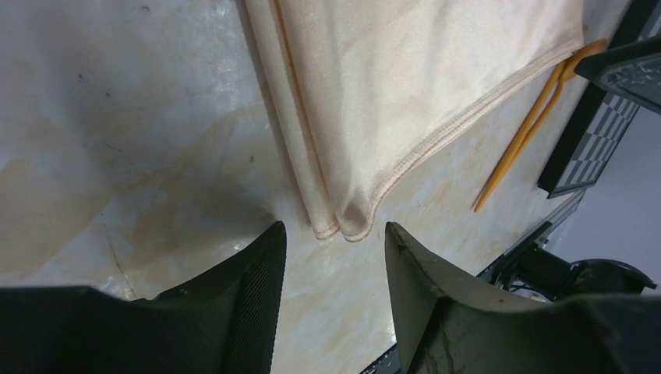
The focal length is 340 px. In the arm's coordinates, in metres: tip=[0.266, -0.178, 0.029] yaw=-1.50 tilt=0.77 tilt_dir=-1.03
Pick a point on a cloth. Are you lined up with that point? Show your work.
Cloth: at (389, 70)
Going straight down, the gripper lands at: (314, 214)
Offset right in the image ≈ 0.044 m
Offset up in the image ≈ 0.060 m
Image right, in the arm's axes = (cos(yaw), sin(yaw)) = (cos(-1.50), sin(-1.50)) = (0.071, -0.997)
Image up, in the arm's axes = (-sin(yaw), cos(yaw)) = (0.997, 0.071)
Move = offset right × image right + offset up × image up = 0.044 × (0.071, -0.997) + 0.060 × (0.997, 0.071) = (0.063, -0.040) m
Target = tip + move = (0.266, -0.178) + (0.063, -0.040) = (0.329, -0.218) m
Length of the move = √(0.063² + (-0.040)²) = 0.075 m
Lined up (within 0.02 m)? 0.075 ≥ 0.02, so no
